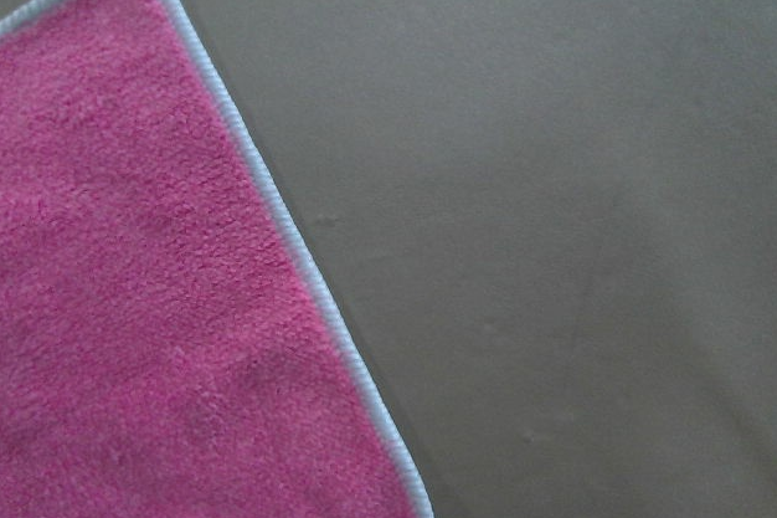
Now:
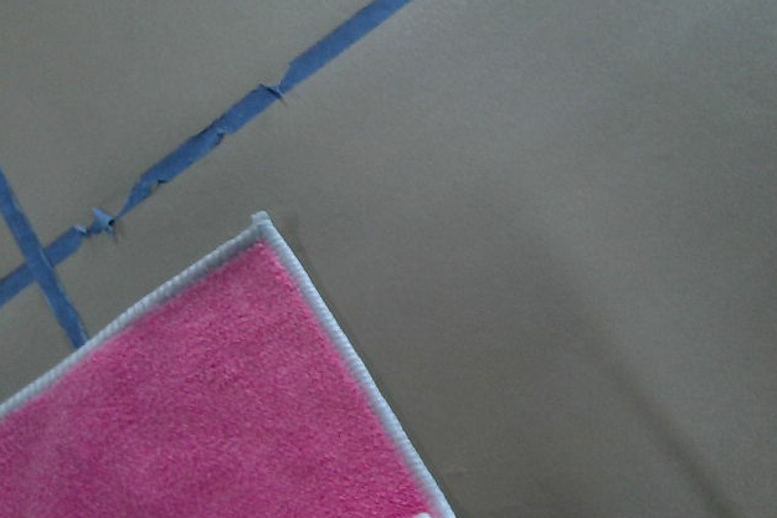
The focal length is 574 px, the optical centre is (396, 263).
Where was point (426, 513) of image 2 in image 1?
[288, 272]
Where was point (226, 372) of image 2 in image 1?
[82, 110]
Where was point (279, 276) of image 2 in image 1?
[150, 4]
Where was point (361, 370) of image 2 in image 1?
[233, 115]
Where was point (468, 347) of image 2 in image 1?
[355, 93]
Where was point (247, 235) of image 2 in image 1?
out of view
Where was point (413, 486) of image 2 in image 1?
[279, 243]
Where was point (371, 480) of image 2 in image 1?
[233, 235]
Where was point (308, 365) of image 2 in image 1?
[174, 106]
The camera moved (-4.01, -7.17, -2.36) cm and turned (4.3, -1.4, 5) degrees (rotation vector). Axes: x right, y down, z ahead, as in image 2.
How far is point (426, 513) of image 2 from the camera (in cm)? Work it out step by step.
In image 1: (288, 272)
Lens distortion: small
With the camera's turn undone = (288, 272) rotated by (-4.3, 1.4, -5) degrees = (305, 324)
Shift in y = 324 - 513 = -189 px
Pixels from centre = 324 - 263 = 61 px
Depth = (focal length * move down - pixels from centre * move ahead) / shift = (574 * (-7.17) - 61 * (-2.36)) / (-189) = (-4115.58 - (-143.96)) / (-189) = -3971.62 / (-189) = 21.0 cm
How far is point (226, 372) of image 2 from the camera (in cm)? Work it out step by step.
In image 1: (82, 110)
Lens distortion: small
With the camera's turn undone = (82, 110) rotated by (-4.3, 1.4, -5) degrees = (95, 183)
Shift in y = 183 - 372 = -189 px
Pixels from centre = 183 - 263 = -80 px
Depth = (focal length * move down - pixels from centre * move ahead) / shift = (574 * (-7.17) - (-80) * (-2.36)) / (-189) = (-4115.58 - 188.8) / (-189) = -4304.38 / (-189) = 22.8 cm
